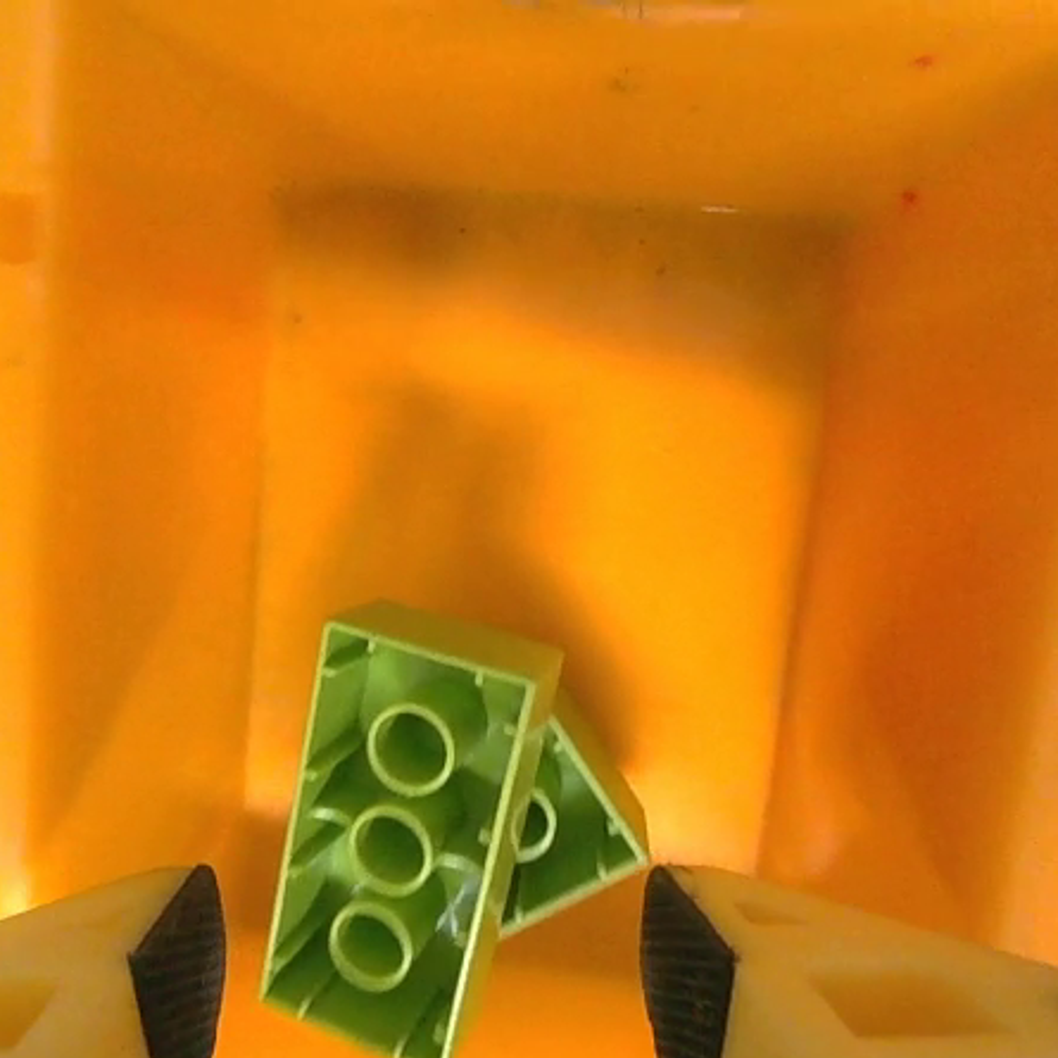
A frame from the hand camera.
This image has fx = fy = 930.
Is the gripper opening of 2 inches wide enough to fit around the lime green lego at pixel (431,707)? Yep.
Is the lime green lego at pixel (431,707) on the right-hand or left-hand side of the yellow bin at pixel (695,343) in this picture? left
To put the yellow bin at pixel (695,343) at the lime green lego at pixel (431,707), which way in the frame must it move? Answer with up or down. down
